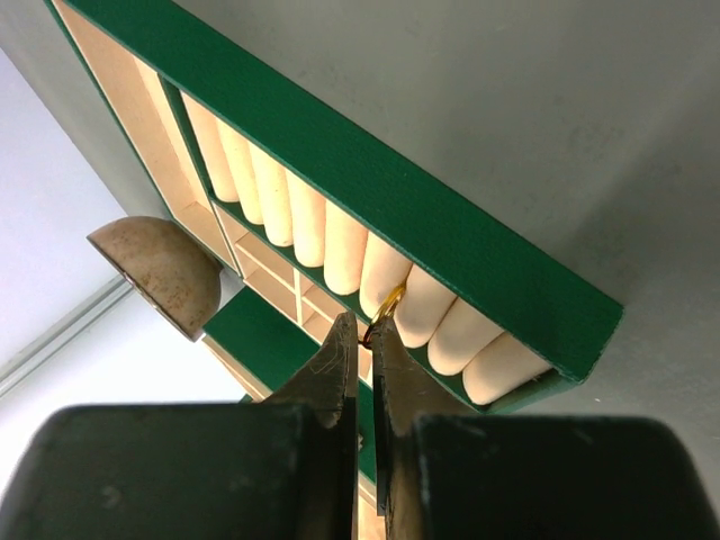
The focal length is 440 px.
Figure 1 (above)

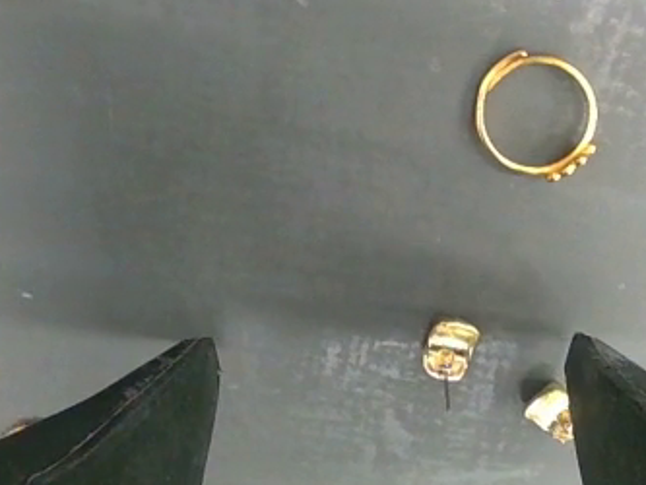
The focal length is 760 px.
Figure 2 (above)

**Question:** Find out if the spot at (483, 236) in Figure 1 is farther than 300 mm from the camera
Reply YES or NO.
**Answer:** NO

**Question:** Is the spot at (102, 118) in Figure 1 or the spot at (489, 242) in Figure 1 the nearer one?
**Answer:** spot at (489, 242) in Figure 1

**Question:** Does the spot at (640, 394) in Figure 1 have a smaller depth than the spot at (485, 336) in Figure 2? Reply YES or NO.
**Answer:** YES

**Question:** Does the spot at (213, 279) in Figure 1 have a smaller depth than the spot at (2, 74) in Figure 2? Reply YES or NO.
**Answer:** NO

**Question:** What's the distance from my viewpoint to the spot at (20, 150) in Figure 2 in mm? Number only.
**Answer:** 147

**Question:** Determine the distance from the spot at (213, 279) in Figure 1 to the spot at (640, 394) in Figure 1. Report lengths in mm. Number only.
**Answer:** 345

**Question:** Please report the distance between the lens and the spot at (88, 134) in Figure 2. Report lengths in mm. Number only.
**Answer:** 145

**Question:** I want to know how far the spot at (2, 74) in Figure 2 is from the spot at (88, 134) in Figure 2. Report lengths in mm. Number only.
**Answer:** 18

